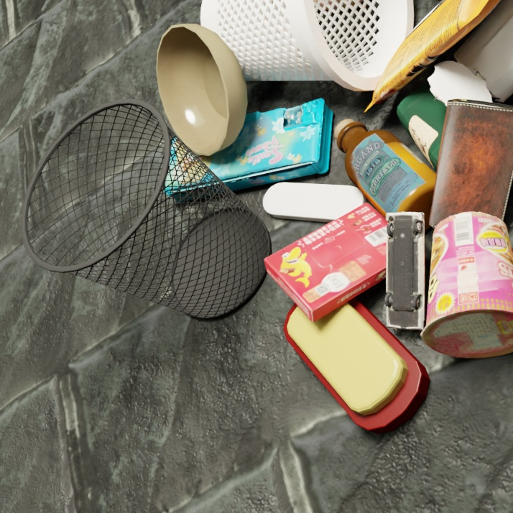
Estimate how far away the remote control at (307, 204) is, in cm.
76.2
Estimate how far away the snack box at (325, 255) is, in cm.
67.4
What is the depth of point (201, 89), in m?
0.763
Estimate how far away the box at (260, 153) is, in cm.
82.3
